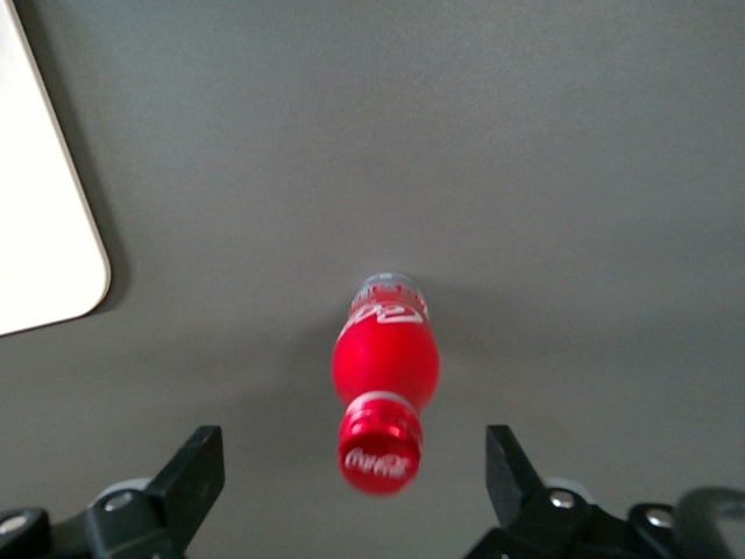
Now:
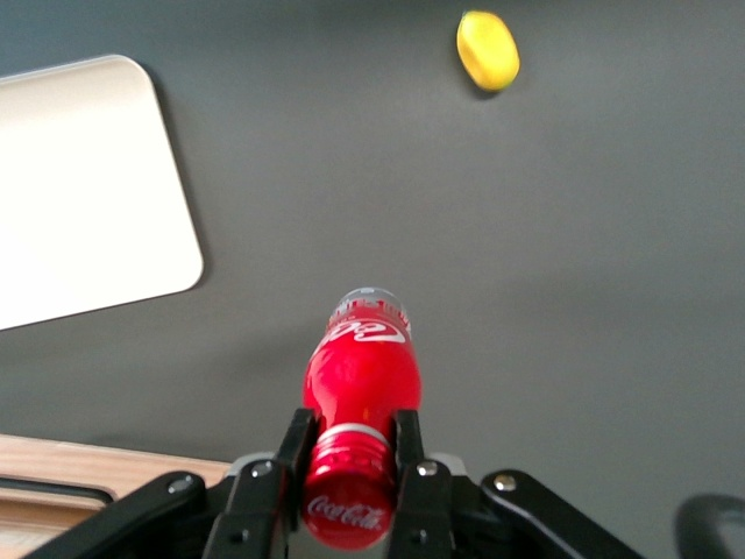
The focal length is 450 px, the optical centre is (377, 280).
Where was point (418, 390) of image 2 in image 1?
moved
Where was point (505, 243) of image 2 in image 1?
[639, 220]
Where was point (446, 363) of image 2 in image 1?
[530, 432]
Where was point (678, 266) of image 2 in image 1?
out of view
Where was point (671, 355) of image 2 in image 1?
out of view
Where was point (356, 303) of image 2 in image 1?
moved
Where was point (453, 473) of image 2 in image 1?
on the gripper
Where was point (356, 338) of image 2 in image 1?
moved
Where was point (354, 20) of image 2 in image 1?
out of view
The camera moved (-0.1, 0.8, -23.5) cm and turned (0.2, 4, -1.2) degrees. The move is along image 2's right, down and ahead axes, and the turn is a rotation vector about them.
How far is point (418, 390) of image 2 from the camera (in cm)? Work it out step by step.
Match in image 1: it moved, so can't triangulate
Estimated depth ≈ 17.2 cm
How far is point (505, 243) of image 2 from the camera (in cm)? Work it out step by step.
Match in image 1: (639, 220)
Lens distortion: small
Corrected for the turn = (639, 220) rotated by (-0.2, -4, 1.2) degrees = (600, 229)
Disparity in x = 600 - 505 = 95 px
Pixels from centre = 600 - 377 = 223 px
Depth = (focal length × move right - pixels from centre × move ahead) / disparity = (450 × (-0.1) - 223 × (-23.5)) / 95 = (-45 - (-5240.5)) / 95 = 5195.5 / 95 = 54.7 cm
